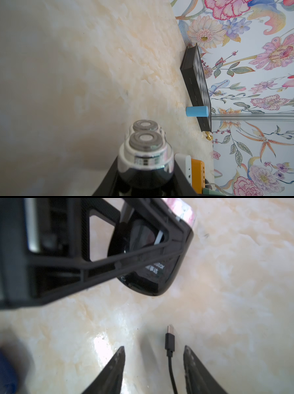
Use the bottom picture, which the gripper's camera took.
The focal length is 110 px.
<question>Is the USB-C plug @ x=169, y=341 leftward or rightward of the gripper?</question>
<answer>right</answer>
